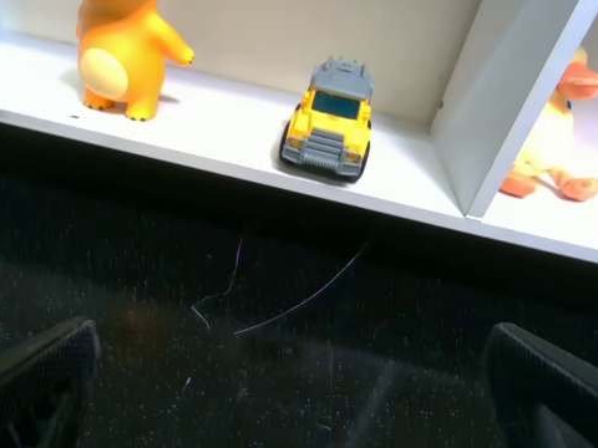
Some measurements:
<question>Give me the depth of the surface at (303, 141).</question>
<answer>0.276 m, roughly.</answer>
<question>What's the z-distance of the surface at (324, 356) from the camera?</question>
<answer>About 0.287 m.</answer>
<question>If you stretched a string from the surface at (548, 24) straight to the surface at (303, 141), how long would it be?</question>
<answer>Best guess: 0.159 m.</answer>
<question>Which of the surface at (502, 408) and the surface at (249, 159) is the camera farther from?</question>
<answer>The surface at (249, 159) is deeper.</answer>
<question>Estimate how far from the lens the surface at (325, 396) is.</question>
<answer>I'd estimate 0.261 m.</answer>
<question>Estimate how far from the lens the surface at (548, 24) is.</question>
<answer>0.248 m.</answer>
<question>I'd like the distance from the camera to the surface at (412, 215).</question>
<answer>The depth is 0.304 m.</answer>
